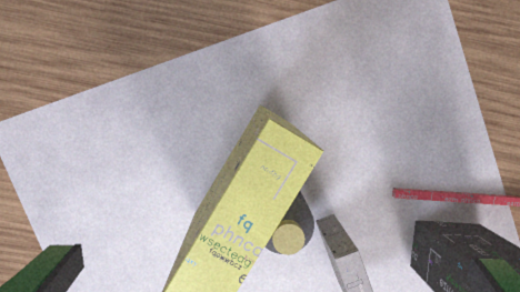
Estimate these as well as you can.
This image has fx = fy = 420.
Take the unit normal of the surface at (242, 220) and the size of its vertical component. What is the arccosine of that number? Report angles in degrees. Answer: 0
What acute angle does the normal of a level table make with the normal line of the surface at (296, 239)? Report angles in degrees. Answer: 0
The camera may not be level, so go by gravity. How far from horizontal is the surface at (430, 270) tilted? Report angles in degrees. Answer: 90
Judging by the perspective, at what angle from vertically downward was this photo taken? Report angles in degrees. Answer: 8
